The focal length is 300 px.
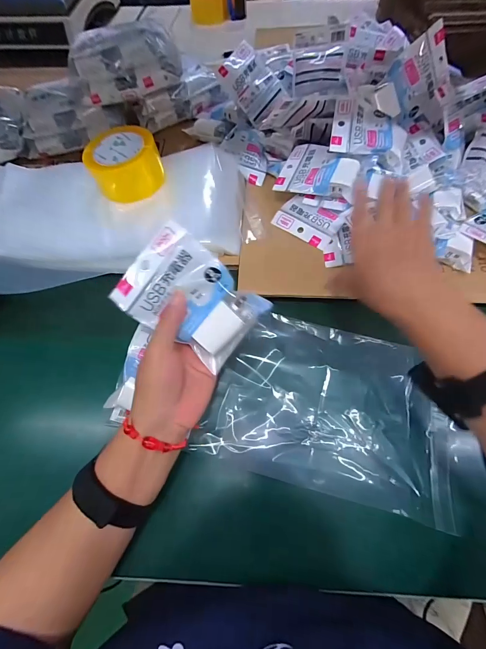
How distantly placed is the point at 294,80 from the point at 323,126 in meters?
0.150

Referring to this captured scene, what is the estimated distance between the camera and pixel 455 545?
292mm

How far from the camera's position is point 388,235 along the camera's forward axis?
303mm

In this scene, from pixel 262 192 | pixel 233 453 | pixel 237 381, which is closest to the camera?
pixel 233 453

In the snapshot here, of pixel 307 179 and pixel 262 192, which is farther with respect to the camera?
pixel 262 192

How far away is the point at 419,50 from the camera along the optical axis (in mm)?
429

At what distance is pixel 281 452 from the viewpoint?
1.108 ft

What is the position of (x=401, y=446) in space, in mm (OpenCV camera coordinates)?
(180, 139, 339)

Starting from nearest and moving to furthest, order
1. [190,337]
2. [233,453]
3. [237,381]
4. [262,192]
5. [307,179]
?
[190,337] → [233,453] → [237,381] → [307,179] → [262,192]

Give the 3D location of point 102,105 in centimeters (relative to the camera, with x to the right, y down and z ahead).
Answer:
(-24.2, -37.8, 51.7)

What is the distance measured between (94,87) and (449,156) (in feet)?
1.901

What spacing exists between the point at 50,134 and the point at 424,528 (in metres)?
0.783

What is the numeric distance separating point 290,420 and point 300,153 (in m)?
0.412

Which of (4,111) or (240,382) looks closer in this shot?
(240,382)

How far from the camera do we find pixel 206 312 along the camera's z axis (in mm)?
280

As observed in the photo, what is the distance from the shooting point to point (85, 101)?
1.674ft

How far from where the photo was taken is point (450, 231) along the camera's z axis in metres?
0.414

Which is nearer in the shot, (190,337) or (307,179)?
(190,337)

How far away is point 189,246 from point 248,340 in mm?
156

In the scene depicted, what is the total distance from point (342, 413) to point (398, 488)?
91 mm

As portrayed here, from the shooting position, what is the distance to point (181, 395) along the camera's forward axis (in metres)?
0.277

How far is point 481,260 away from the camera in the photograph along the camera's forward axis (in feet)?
1.398

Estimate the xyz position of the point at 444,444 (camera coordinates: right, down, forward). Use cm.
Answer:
(22.9, 13.6, 33.9)
